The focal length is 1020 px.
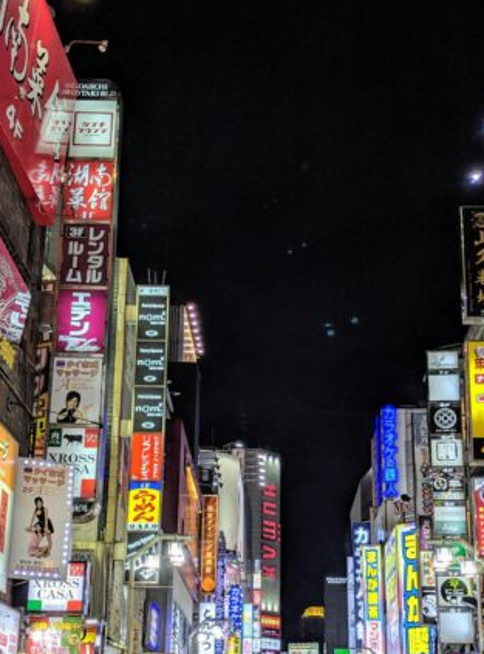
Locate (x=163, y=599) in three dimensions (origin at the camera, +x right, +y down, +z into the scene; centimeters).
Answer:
(-395, 1359, 4971)

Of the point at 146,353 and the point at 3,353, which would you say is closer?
the point at 3,353

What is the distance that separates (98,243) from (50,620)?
8755 millimetres

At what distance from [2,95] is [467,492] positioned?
20.8 meters

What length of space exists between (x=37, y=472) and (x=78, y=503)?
20.9ft

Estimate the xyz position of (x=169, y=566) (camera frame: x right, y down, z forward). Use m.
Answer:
(-3.74, 12.31, 51.30)

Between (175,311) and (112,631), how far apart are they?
1834 inches

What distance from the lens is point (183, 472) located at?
54.1 metres

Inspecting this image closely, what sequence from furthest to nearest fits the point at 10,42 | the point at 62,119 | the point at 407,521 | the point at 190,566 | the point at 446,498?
1. the point at 190,566
2. the point at 407,521
3. the point at 446,498
4. the point at 62,119
5. the point at 10,42

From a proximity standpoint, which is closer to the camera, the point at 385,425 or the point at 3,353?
the point at 3,353

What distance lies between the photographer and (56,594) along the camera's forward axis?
872 inches

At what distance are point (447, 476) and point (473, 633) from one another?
18.7 feet

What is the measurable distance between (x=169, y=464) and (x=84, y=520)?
26.2 metres

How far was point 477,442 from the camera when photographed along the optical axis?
1052 inches

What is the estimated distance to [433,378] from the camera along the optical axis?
3628 cm

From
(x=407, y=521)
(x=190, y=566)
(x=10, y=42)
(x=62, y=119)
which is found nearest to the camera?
(x=10, y=42)

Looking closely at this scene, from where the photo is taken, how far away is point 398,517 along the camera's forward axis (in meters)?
56.7

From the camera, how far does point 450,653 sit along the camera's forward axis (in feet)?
127

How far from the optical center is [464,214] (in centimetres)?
2780

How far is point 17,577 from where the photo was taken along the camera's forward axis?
18202 mm

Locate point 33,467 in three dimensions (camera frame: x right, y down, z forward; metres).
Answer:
(-3.97, 2.68, 19.16)

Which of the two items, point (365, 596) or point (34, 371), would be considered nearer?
point (34, 371)

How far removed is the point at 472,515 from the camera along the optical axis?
30.0 meters
